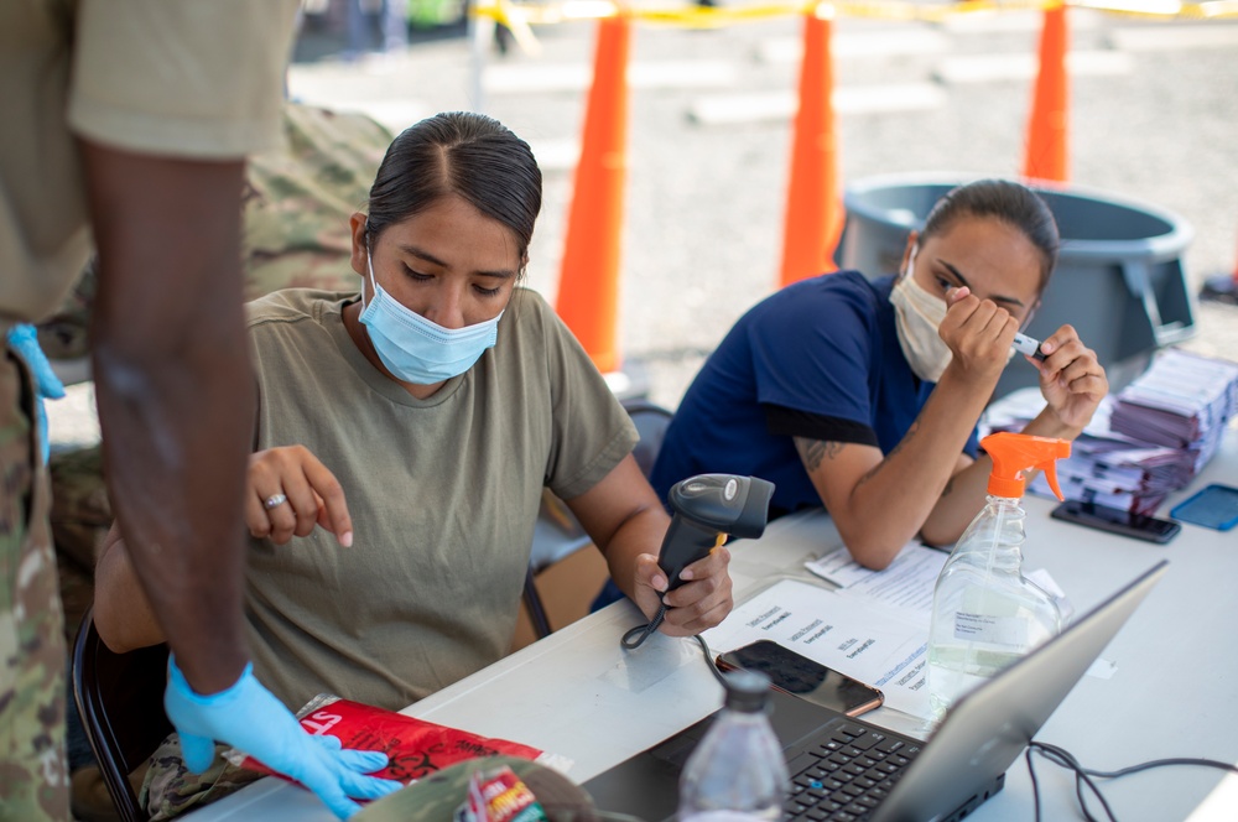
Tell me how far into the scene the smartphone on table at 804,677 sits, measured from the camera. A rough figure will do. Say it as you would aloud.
one hundred sixty-five centimetres
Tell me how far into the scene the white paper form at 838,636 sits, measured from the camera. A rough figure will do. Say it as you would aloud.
one hundred seventy-five centimetres
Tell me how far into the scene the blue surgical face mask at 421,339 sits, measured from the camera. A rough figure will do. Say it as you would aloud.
one hundred seventy-two centimetres
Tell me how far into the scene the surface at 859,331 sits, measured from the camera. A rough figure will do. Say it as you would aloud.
two hundred five centimetres
